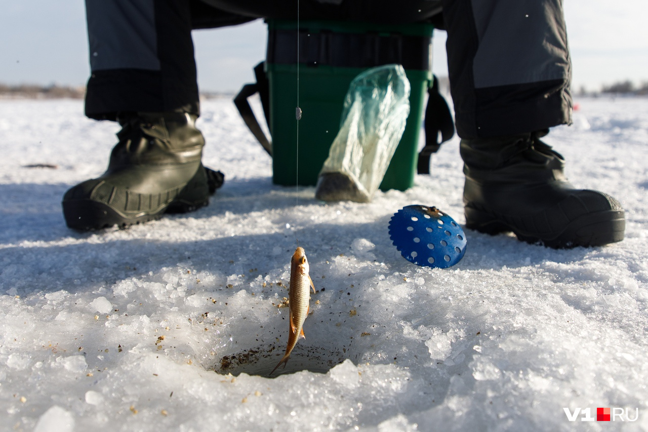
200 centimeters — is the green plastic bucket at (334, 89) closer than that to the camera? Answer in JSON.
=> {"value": true}
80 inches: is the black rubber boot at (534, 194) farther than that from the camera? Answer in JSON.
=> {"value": false}
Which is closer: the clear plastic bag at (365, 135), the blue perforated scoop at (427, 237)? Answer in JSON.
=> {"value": "blue perforated scoop"}
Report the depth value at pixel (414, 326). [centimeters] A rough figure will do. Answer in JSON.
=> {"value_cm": 64}
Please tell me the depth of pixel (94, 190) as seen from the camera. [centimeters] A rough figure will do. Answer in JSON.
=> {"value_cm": 87}
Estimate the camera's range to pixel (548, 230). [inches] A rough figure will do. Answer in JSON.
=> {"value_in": 32}
